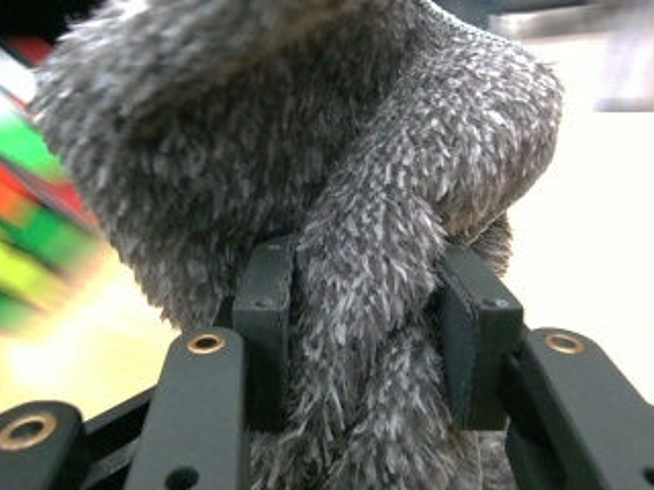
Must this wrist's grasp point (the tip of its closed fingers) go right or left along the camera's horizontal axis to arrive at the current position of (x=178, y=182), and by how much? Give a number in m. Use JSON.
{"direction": "left", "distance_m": 0.035}

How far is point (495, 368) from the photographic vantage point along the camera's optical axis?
73 millimetres

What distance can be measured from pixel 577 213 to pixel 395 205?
0.31 m

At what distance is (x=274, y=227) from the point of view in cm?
9.2

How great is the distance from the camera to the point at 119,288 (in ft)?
1.33

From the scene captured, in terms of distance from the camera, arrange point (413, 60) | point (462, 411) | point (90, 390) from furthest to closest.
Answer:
point (90, 390)
point (413, 60)
point (462, 411)

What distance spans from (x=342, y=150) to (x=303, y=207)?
0.01 meters

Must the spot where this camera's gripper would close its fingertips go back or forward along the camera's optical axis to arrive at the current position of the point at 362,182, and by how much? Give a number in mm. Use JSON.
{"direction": "back", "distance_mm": 27}

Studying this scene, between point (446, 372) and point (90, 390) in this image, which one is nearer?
point (446, 372)

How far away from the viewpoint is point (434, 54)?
97 millimetres

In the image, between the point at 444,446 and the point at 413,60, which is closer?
the point at 444,446

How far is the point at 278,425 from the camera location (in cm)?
7.4

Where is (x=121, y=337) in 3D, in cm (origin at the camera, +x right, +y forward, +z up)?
(-16.0, 34.4, -7.3)

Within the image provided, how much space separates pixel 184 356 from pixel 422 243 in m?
0.04

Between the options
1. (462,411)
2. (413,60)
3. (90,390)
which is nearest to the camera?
(462,411)

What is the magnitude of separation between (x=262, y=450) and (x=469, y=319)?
41 millimetres

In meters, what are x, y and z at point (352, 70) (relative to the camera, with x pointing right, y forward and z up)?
(0.005, 0.092, 0.036)

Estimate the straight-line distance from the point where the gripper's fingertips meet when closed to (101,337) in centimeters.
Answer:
31.0

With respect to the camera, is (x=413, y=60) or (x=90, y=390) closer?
(x=413, y=60)

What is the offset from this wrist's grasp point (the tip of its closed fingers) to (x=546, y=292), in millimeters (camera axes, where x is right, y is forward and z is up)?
(130, 165, -24)

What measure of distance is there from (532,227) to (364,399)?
297 millimetres

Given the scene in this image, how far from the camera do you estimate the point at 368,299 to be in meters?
0.08

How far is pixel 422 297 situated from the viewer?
3.18 inches

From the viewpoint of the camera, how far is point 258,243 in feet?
0.30

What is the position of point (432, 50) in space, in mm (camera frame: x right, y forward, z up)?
(23, 97, 43)

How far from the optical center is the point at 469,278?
7.9cm
